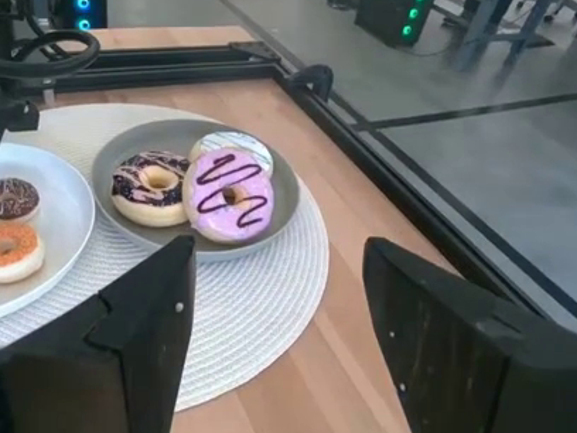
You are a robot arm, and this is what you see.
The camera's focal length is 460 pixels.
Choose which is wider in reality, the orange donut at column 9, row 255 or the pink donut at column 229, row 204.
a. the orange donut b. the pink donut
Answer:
b. the pink donut
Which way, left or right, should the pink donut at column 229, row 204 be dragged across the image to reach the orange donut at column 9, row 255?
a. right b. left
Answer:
b. left
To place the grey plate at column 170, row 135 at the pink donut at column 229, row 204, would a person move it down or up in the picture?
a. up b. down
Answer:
b. down
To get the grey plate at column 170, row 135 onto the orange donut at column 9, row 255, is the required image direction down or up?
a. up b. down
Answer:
b. down
